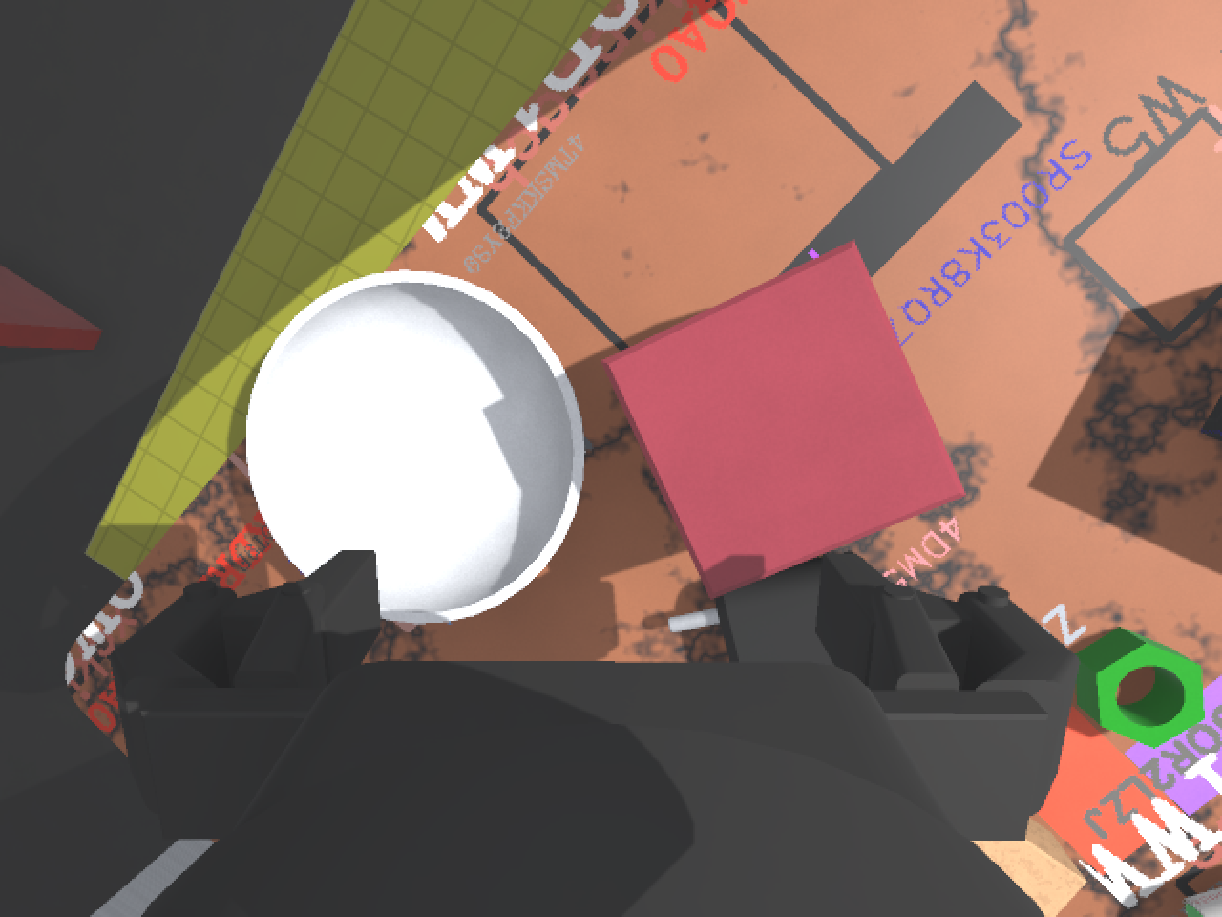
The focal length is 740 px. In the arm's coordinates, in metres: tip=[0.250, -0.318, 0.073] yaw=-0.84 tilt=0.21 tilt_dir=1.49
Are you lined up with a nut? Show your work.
Nut: at (1152, 711)
Going straight down, the gripper lands at: (641, 512)
Offset right in the image: about 0.143 m
Offset up in the image: about -0.049 m
Image right, in the arm's axes = (cos(yaw), sin(yaw)) = (cos(-0.84), sin(-0.84)) = (0.667, -0.745)
Image up, in the arm's axes = (-sin(yaw), cos(yaw)) = (0.745, 0.667)
Move = offset right * image right + offset up * image up = 0.143 * (0.667, -0.745) + (-0.049) * (0.745, 0.667) = (0.059, -0.139) m
Target = tip + move = (0.250, -0.318) + (0.059, -0.139) = (0.309, -0.457) m
Distance to move = sqrt(0.059^2 + (-0.139)^2) = 0.151 m
Lined up (within 0.02 m)? 0.151 >= 0.02, so no
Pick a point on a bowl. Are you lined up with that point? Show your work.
Bowl: at (417, 442)
Going straight down, the gripper lands at: (641, 512)
Offset right in the image: about -0.069 m
Offset up in the image: about 0.020 m
Image right, in the arm's axes = (cos(yaw), sin(yaw)) = (cos(-0.84), sin(-0.84)) = (0.667, -0.745)
Image up, in the arm's axes = (-sin(yaw), cos(yaw)) = (0.745, 0.667)
Move = offset right * image right + offset up * image up = -0.069 * (0.667, -0.745) + 0.020 * (0.745, 0.667) = (-0.031, 0.065) m
Target = tip + move = (0.250, -0.318) + (-0.031, 0.065) = (0.219, -0.253) m
Distance to move = sqrt((-0.031)^2 + 0.065^2) = 0.072 m
Lined up (within 0.02 m)? 0.072 >= 0.02, so no
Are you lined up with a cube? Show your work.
Cube: at (783, 423)
Going straight down, the gripper lands at: (641, 512)
Offset right in the image: about 0.035 m
Offset up in the image: about 0.032 m
Image right, in the arm's axes = (cos(yaw), sin(yaw)) = (cos(-0.84), sin(-0.84)) = (0.667, -0.745)
Image up, in the arm's axes = (-sin(yaw), cos(yaw)) = (0.745, 0.667)
Move = offset right * image right + offset up * image up = 0.035 * (0.667, -0.745) + 0.032 * (0.745, 0.667) = (0.047, -0.005) m
Target = tip + move = (0.250, -0.318) + (0.047, -0.005) = (0.297, -0.323) m
Distance to move = sqrt(0.047^2 + (-0.005)^2) = 0.047 m
Lined up (within 0.02 m)? 0.047 >= 0.02, so no
